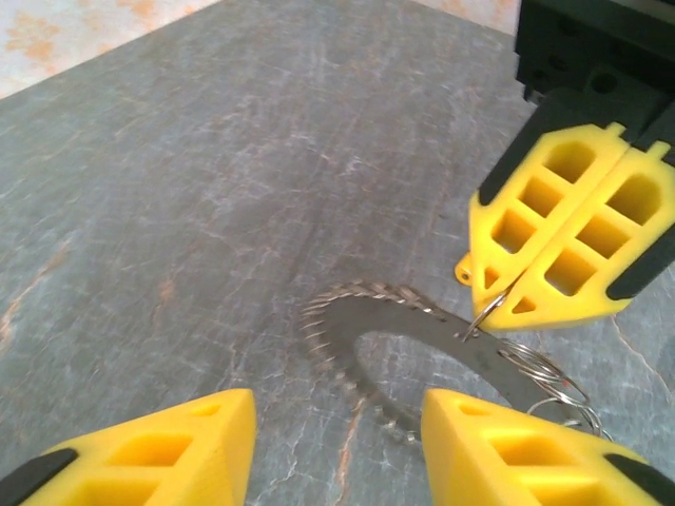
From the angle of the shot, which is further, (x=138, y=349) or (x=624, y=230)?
(x=138, y=349)

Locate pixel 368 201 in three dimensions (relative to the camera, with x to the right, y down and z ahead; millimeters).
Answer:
(33, -47, 377)

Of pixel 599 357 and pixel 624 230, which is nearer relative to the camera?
pixel 624 230

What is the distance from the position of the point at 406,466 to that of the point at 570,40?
23.1 cm

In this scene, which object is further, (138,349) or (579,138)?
(138,349)

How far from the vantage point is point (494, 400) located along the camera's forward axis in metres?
0.273

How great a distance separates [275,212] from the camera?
367 millimetres

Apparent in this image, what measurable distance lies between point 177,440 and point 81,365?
0.259 meters

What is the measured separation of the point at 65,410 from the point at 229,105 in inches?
13.16

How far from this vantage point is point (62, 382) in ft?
0.901

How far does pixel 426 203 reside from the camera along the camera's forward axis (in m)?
0.376

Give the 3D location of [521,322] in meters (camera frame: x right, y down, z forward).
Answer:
(0.055, 0.020, 0.119)

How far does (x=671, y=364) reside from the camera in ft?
0.949

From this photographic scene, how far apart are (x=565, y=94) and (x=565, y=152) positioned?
0.051 feet

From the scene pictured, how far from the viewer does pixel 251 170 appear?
0.398 meters

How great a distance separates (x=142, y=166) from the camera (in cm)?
39.9

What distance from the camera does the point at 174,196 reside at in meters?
0.376
